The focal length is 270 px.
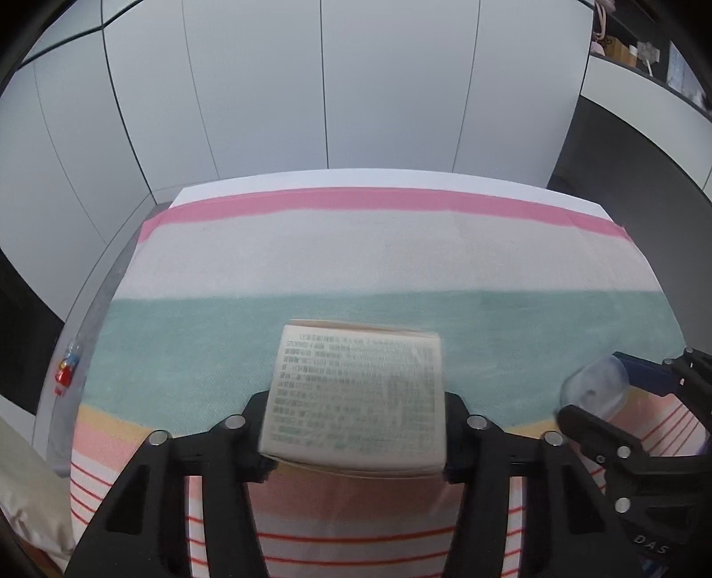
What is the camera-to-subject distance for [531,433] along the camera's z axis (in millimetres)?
106

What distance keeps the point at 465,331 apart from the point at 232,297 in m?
0.137

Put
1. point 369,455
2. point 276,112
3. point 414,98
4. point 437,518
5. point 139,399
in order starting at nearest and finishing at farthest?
point 369,455
point 437,518
point 139,399
point 414,98
point 276,112

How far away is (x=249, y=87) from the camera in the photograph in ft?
2.168

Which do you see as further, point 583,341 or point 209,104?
point 209,104

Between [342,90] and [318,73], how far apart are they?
101mm

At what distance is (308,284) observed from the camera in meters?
0.160

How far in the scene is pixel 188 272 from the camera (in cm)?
16.6

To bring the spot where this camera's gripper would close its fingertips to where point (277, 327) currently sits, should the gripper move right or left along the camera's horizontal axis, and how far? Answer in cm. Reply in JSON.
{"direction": "left", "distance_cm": 4.1}

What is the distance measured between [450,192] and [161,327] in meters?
0.251

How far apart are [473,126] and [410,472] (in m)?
1.020

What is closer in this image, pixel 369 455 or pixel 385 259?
pixel 369 455

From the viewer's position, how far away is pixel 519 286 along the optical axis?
0.528 feet

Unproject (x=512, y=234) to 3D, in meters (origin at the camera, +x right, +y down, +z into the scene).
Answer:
(0.130, -0.054, 0.192)

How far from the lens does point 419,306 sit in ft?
0.496

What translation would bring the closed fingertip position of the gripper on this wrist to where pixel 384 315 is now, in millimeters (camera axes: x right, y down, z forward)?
(17, -27, 17)

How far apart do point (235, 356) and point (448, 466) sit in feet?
0.372

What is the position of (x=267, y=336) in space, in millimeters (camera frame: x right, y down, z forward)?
(-46, 19, 139)

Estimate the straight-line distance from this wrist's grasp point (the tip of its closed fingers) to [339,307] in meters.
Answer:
0.038

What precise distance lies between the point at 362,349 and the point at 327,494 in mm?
70

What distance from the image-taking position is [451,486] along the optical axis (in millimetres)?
95

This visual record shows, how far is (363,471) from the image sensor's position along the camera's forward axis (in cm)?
6.5

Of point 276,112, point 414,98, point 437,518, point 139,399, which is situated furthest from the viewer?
point 276,112

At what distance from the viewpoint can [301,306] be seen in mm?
151

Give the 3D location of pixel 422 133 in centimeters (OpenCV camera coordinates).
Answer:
(23.5, -57.8, 79.7)

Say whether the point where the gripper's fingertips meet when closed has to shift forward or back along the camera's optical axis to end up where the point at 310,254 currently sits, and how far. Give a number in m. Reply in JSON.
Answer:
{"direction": "forward", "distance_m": 0.044}

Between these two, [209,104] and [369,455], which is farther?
[209,104]
